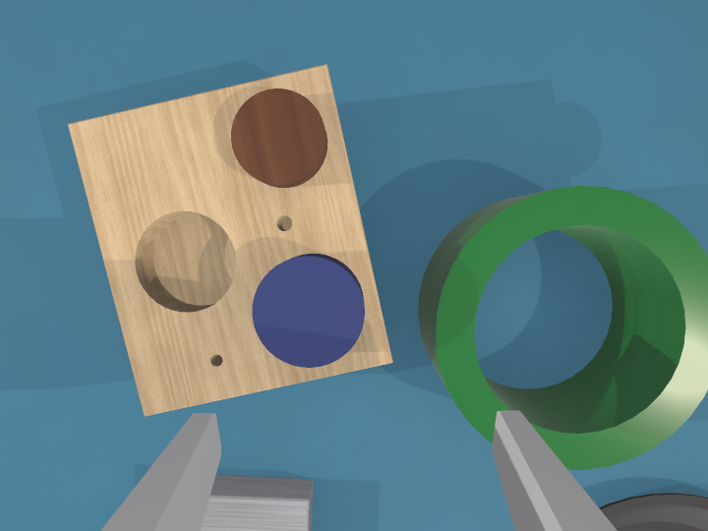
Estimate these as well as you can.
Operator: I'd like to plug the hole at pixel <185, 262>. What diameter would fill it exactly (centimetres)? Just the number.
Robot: 4
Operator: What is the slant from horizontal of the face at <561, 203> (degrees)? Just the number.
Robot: 0
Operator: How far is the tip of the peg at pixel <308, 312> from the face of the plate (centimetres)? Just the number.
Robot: 2
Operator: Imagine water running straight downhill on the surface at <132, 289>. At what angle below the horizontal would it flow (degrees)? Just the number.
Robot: 0
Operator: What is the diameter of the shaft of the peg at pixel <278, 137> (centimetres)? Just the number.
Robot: 3
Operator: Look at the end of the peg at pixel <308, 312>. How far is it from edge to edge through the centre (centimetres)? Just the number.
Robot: 4
